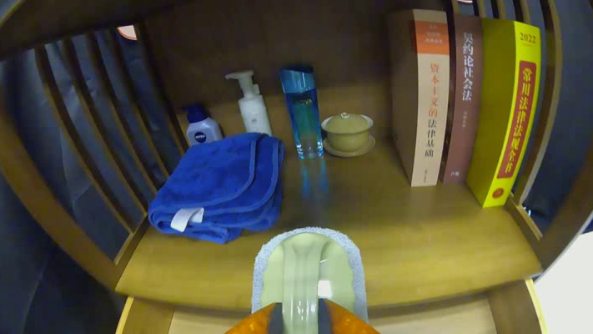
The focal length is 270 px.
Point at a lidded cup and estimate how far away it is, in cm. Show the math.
Location: (348, 133)
Edges: (324, 136), (370, 134)
Size in the image = √((370 - 324)² + (136 - 134)²) = 46 px
Actual size ≈ 7.5 cm
Depth = focal length × actual size / size in the image = 270 × 7.5 / 46 = 44.0 cm
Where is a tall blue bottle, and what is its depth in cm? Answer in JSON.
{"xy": [301, 112], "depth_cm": 42.2}
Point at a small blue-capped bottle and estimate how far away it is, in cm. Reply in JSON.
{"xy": [203, 127], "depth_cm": 46.8}
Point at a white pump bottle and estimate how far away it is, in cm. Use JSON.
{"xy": [253, 105], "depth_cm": 44.3}
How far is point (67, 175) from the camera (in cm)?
25.8
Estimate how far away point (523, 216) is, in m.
0.264
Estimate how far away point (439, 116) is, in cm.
29.5
